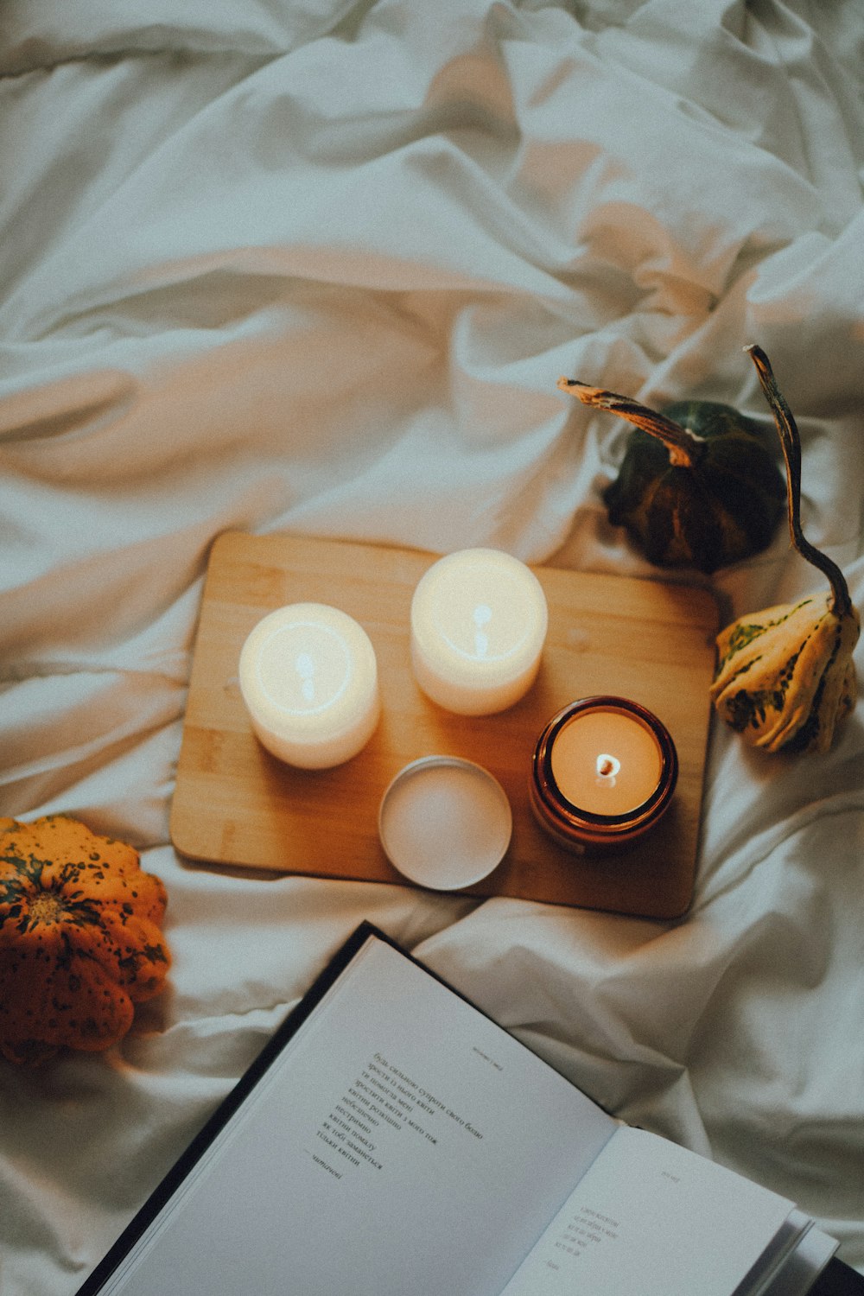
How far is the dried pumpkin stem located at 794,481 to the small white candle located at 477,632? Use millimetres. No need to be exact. 187
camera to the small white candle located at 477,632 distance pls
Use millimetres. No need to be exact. 734
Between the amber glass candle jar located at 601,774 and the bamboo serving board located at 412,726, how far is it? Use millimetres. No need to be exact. 113
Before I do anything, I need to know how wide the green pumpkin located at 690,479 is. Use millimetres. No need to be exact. 88
